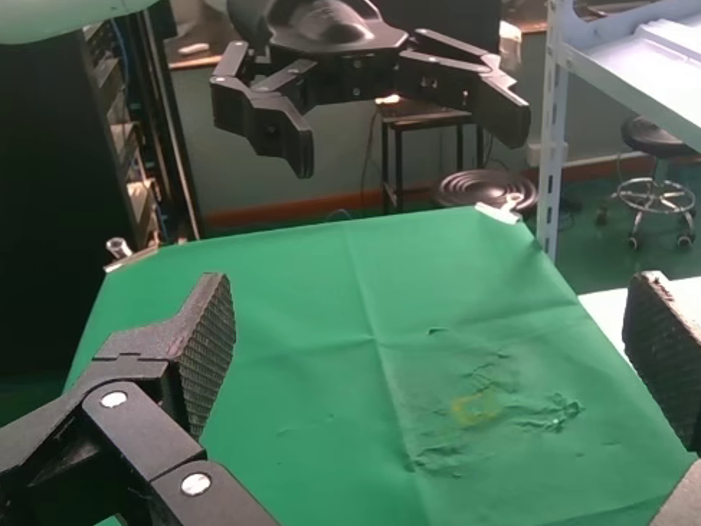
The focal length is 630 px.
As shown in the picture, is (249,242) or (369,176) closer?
(249,242)

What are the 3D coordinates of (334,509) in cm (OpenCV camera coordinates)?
(-1.3, 21.1, 54.3)

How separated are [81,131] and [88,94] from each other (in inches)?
4.06

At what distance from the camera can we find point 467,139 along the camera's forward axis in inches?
106.00

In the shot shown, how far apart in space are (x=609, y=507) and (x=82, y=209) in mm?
1624

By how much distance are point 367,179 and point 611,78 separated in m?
2.09

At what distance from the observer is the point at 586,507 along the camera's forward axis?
20.58 inches

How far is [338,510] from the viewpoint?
0.54m

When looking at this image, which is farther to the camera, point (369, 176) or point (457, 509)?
point (369, 176)

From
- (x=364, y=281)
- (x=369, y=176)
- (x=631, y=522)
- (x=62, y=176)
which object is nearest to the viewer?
(x=631, y=522)

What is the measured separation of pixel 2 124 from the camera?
165.2 cm

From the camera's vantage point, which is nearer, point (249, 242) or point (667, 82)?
point (667, 82)

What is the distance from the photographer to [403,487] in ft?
1.82

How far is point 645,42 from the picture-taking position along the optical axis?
750mm

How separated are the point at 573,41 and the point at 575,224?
2090 mm

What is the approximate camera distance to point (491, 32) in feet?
7.11

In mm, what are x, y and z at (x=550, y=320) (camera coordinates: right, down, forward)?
(239, 69, 734)

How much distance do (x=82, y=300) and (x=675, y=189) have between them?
2374 millimetres

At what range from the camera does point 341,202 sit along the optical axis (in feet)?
9.15

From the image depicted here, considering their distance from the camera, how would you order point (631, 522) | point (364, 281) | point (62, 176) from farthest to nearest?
point (62, 176) > point (364, 281) > point (631, 522)

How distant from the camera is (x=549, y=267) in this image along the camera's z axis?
83.2cm

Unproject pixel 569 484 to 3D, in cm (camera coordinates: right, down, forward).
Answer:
(19.4, 19.7, 54.4)

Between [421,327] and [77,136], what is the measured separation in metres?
1.31
